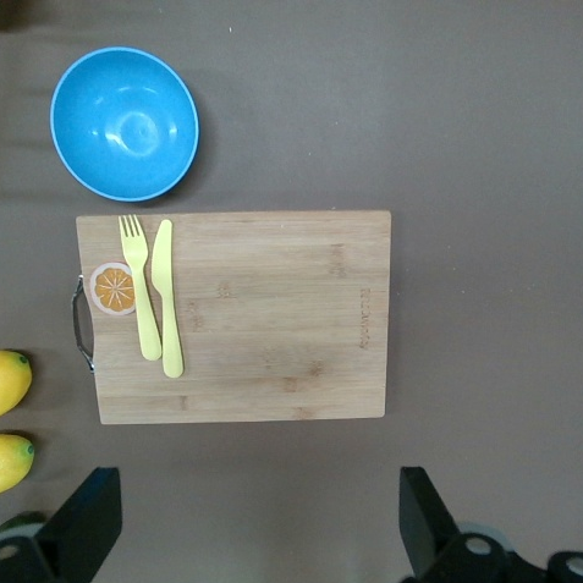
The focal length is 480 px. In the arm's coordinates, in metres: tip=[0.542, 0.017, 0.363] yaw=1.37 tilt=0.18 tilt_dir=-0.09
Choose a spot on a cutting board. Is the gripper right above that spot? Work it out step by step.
Cutting board: pixel (282, 290)
Going straight down, the gripper lands at: (274, 270)
Gap right in the picture ≈ 0.009 m
Gap up in the picture ≈ -0.022 m
Picture right, in the arm's axes = (cos(yaw), sin(yaw)) = (cos(1.37), sin(1.37)) = (0.199, 0.980)
Picture up, in the arm's axes = (-sin(yaw), cos(yaw)) = (-0.980, 0.199)
Move = gap right · picture right + gap up · picture up = 0.009 · (0.199, 0.980) + (-0.022) · (-0.980, 0.199) = (0.023, 0.004) m
Goal = tip + move = (0.542, 0.017) + (0.023, 0.004) = (0.565, 0.021) m
Distance to move = √(0.023² + 0.004²) = 0.023 m
Lined up (within 0.02 m)? 0.023 ≥ 0.02, so no
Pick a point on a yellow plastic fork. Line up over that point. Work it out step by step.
Yellow plastic fork: pixel (133, 238)
Going straight down, the gripper lands at: (274, 270)
Gap right in the picture ≈ -0.144 m
Gap up in the picture ≈ 0.038 m
Picture right, in the arm's axes = (cos(yaw), sin(yaw)) = (cos(1.37), sin(1.37)) = (0.199, 0.980)
Picture up, in the arm's axes = (-sin(yaw), cos(yaw)) = (-0.980, 0.199)
Move = gap right · picture right + gap up · picture up = -0.144 · (0.199, 0.980) + 0.038 · (-0.980, 0.199) = (-0.066, -0.134) m
Goal = tip + move = (0.542, 0.017) + (-0.066, -0.134) = (0.476, -0.117) m
Distance to move = √((-0.066)² + (-0.134)²) = 0.149 m
Already lined up (within 0.02 m)? 0.149 ≥ 0.02, so no
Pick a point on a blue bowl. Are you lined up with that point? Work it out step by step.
Blue bowl: pixel (125, 128)
Going straight down, the gripper lands at: (274, 270)
Gap right in the picture ≈ -0.144 m
Gap up in the picture ≈ 0.146 m
Picture right, in the arm's axes = (cos(yaw), sin(yaw)) = (cos(1.37), sin(1.37)) = (0.199, 0.980)
Picture up, in the arm's axes = (-sin(yaw), cos(yaw)) = (-0.980, 0.199)
Move = gap right · picture right + gap up · picture up = -0.144 · (0.199, 0.980) + 0.146 · (-0.980, 0.199) = (-0.172, -0.112) m
Goal = tip + move = (0.542, 0.017) + (-0.172, -0.112) = (0.370, -0.095) m
Distance to move = √((-0.172)² + (-0.112)²) = 0.205 m
Lined up (within 0.02 m)? 0.205 ≥ 0.02, so no
